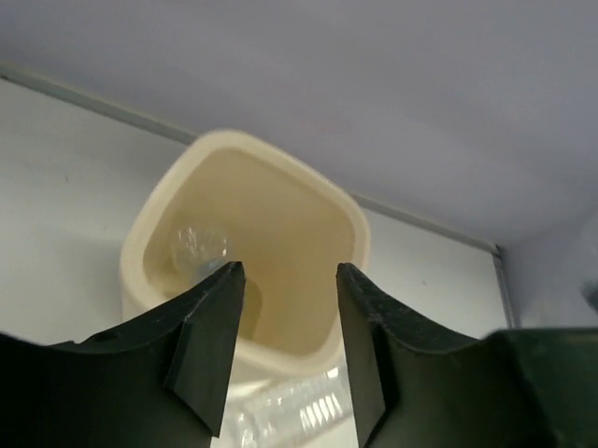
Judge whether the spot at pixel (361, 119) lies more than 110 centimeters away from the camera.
No
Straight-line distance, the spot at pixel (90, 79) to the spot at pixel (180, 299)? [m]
Roughly 0.633 meters
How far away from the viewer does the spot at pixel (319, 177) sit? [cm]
Roughly 39.0 centimeters
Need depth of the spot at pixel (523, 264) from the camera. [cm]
Roughly 91.2 centimeters
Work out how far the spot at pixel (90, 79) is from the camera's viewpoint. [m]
Roughly 0.588 meters
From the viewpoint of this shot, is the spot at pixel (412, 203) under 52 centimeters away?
No
